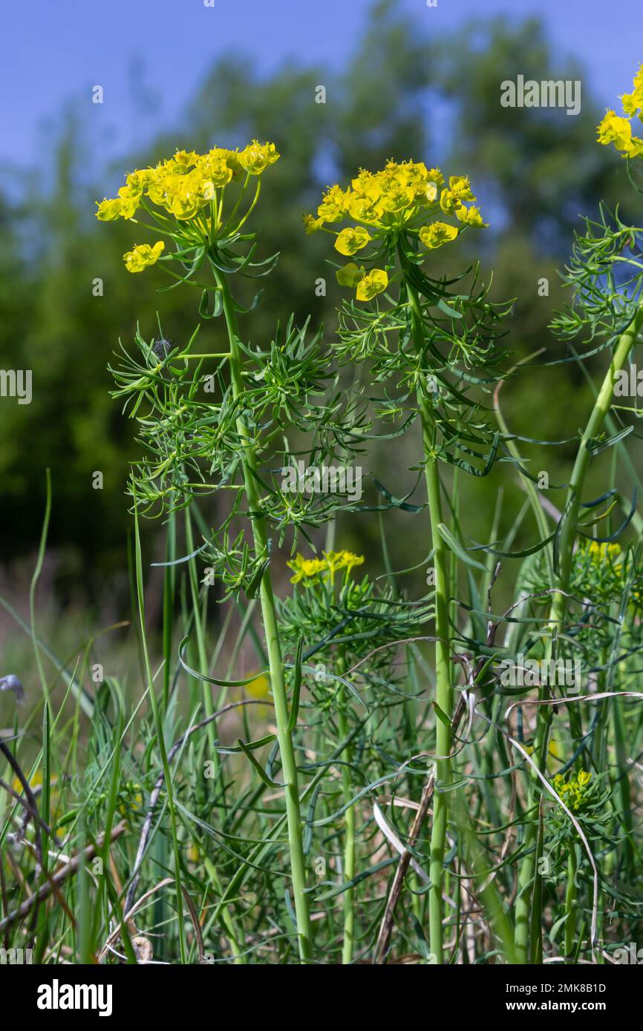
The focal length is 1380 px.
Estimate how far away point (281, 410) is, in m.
0.42
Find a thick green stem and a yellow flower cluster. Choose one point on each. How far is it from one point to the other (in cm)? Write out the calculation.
Thick green stem: pixel (272, 644), depth: about 40.4 cm
Yellow flower cluster: pixel (183, 189), depth: about 39.0 cm
Offset in the image plane: about 13.3 cm
Depth offset = 40.4 - 39.0 = 1.4 cm
Distance = sqrt(offset in the image plane^2 + depth offset^2) = sqrt(13.3^2 + 1.4^2) = 13.4 cm
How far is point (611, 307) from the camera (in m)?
0.45
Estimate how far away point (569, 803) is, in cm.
46.4
